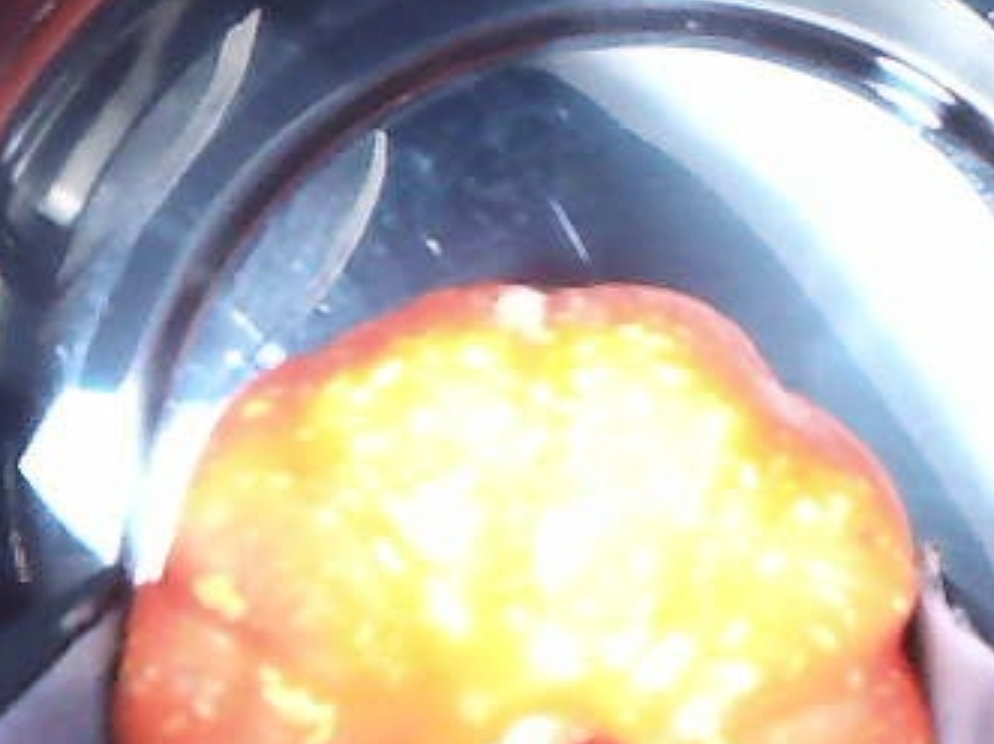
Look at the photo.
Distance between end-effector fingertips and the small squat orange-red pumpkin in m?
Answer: 0.027 metres
